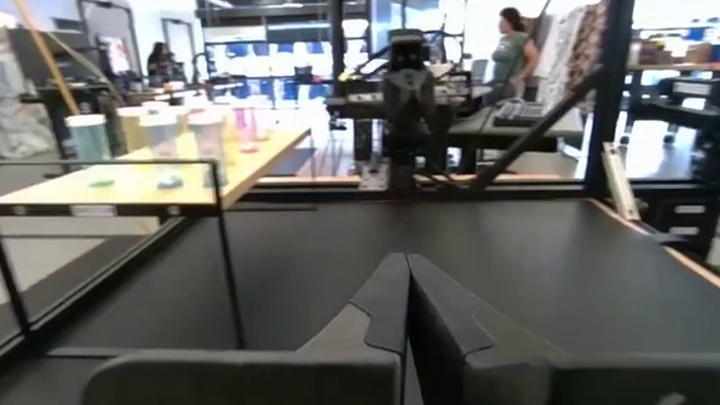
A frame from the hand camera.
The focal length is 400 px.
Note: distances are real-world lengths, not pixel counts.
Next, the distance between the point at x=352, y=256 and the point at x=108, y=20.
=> I get 5100 mm.
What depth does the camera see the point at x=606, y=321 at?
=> 374 mm or so.
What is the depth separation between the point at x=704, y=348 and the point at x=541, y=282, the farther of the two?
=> Estimated 111 mm.
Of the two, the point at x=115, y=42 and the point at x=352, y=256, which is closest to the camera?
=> That's the point at x=352, y=256.
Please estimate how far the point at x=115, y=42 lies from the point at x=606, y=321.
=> 5299 mm or so.
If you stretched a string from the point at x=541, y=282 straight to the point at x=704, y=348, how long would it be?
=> Approximately 149 mm.
